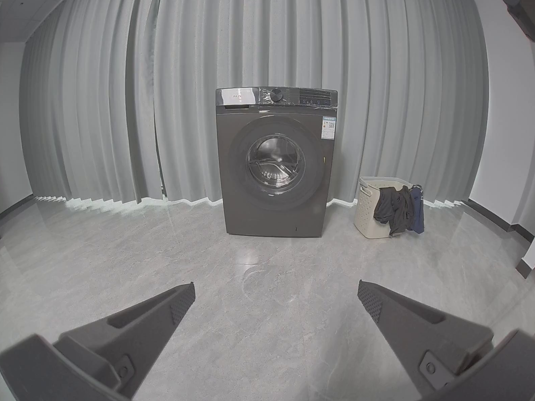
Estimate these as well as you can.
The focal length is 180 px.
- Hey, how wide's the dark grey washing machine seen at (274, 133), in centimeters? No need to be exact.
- 58 centimeters
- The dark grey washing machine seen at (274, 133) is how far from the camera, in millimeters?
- 811 millimeters
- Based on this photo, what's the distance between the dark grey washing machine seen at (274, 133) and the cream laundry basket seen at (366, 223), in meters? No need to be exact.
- 0.79 meters
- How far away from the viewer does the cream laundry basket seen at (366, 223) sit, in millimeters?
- 1029 millimeters
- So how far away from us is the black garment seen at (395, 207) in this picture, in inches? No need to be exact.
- 34 inches
